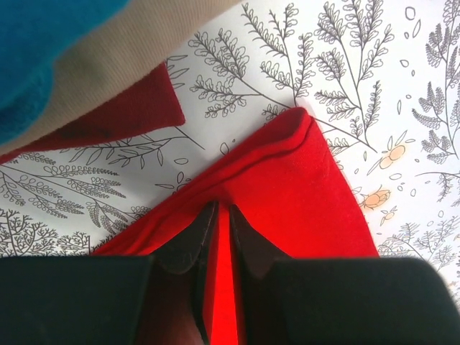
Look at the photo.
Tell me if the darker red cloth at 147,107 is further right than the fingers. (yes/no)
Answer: no
